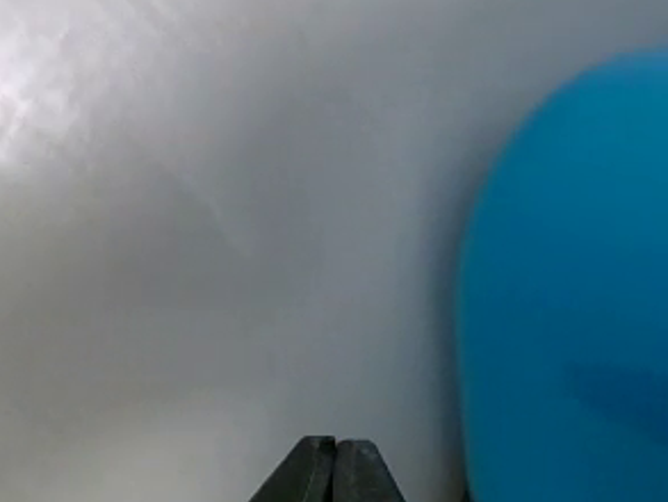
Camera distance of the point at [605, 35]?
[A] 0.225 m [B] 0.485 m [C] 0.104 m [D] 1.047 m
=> [A] 0.225 m
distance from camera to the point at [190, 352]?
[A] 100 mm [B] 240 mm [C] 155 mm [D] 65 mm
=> [C] 155 mm
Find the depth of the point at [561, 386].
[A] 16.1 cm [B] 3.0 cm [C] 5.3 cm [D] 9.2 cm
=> [A] 16.1 cm
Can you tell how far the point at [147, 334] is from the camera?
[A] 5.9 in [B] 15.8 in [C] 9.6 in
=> [A] 5.9 in
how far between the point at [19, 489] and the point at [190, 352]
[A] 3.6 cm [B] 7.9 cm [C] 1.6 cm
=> [A] 3.6 cm
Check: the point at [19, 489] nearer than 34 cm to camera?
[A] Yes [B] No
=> [A] Yes
